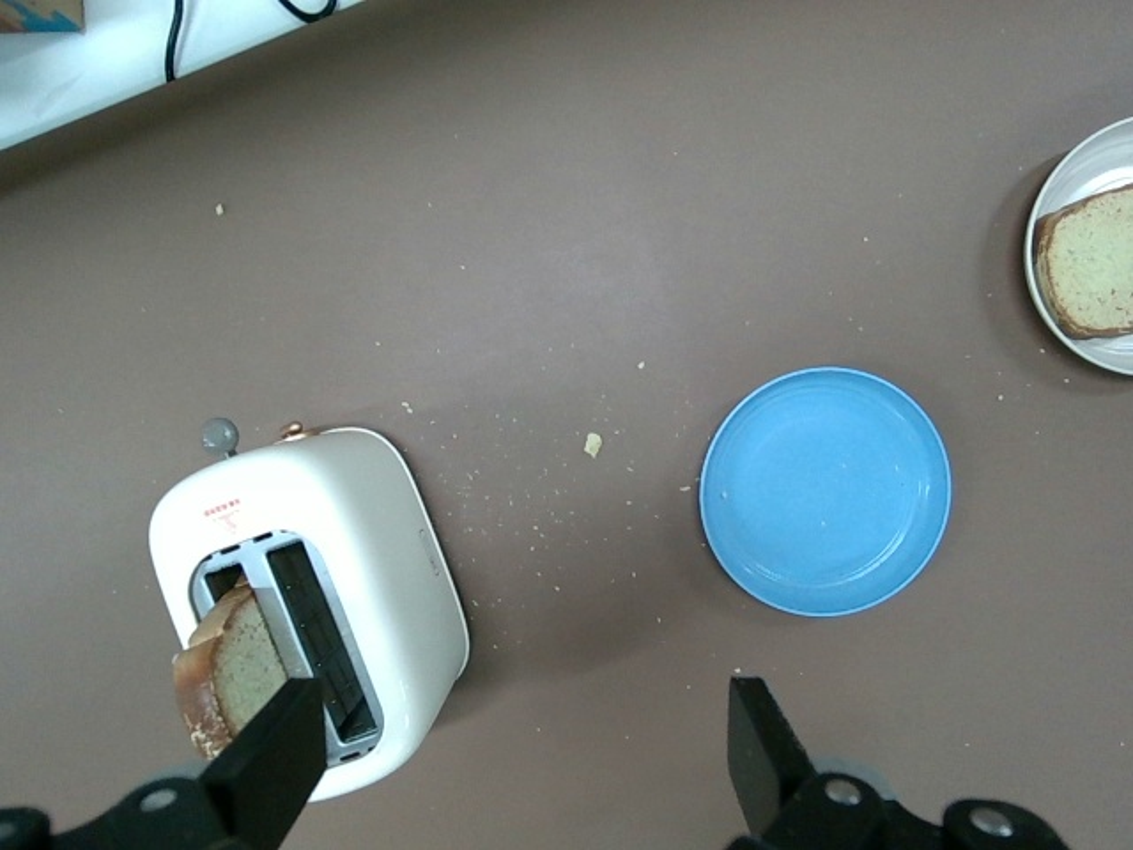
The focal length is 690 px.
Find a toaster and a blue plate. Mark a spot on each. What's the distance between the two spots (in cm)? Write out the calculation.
Toaster: pixel (312, 517), depth ≈ 41.0 cm
Blue plate: pixel (824, 479), depth ≈ 55.6 cm
Gap across the image ≈ 36.0 cm
Depth gap = 55.6 - 41.0 = 14.6 cm
Straight-line distance = sqrt(gap across the image^2 + depth gap^2) = sqrt(36.0^2 + 14.6^2) = 38.8 cm
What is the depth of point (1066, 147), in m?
0.539
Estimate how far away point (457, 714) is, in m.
0.583
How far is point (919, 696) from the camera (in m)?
0.572
